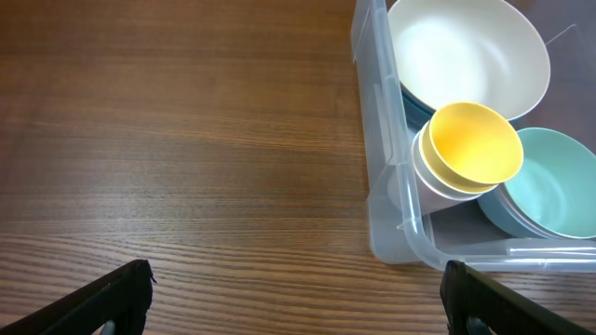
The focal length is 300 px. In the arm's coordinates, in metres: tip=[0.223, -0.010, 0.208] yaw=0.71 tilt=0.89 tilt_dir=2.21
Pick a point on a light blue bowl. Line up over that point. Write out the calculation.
Light blue bowl: at (551, 189)
Spot straight below the gripper: (278, 297)
Gap right in the picture ≈ 0.309 m
Gap up in the picture ≈ 0.114 m
Picture right, in the arm's axes = (cos(yaw), sin(yaw)) = (cos(0.71), sin(0.71)) = (0.758, 0.652)
Picture up, in the arm's axes = (-sin(yaw), cos(yaw)) = (-0.652, 0.758)
Move = gap right × picture right + gap up × picture up = 0.309 × (0.758, 0.652) + 0.114 × (-0.652, 0.758) = (0.160, 0.288) m
Target = tip + move = (0.223, -0.010) + (0.160, 0.288) = (0.383, 0.278) m
Distance to move = √(0.160² + 0.288²) = 0.329 m
Already lined up (within 0.02 m)? 0.329 ≥ 0.02, so no
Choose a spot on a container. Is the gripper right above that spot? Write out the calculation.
Container: at (453, 234)
Spot straight below the gripper: (278, 297)
Gap right in the picture ≈ 0.196 m
Gap up in the picture ≈ 0.067 m
Picture right, in the arm's axes = (cos(yaw), sin(yaw)) = (cos(0.71), sin(0.71)) = (0.758, 0.652)
Picture up, in the arm's axes = (-sin(yaw), cos(yaw)) = (-0.652, 0.758)
Move = gap right × picture right + gap up × picture up = 0.196 × (0.758, 0.652) + 0.067 × (-0.652, 0.758) = (0.105, 0.179) m
Target = tip + move = (0.223, -0.010) + (0.105, 0.179) = (0.328, 0.169) m
Distance to move = √(0.105² + 0.179²) = 0.208 m
Lined up (within 0.02 m)? 0.208 ≥ 0.02, so no
